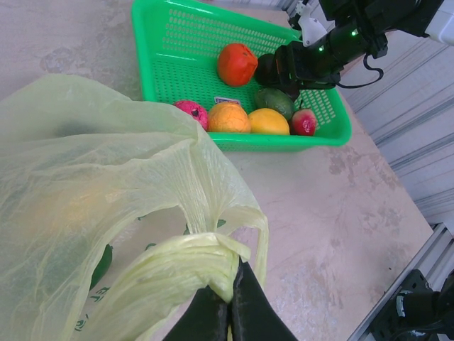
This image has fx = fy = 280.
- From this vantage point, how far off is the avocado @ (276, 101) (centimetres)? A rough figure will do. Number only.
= 50
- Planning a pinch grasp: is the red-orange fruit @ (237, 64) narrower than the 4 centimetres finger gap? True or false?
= false
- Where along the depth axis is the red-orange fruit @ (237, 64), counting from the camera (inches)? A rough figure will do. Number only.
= 19
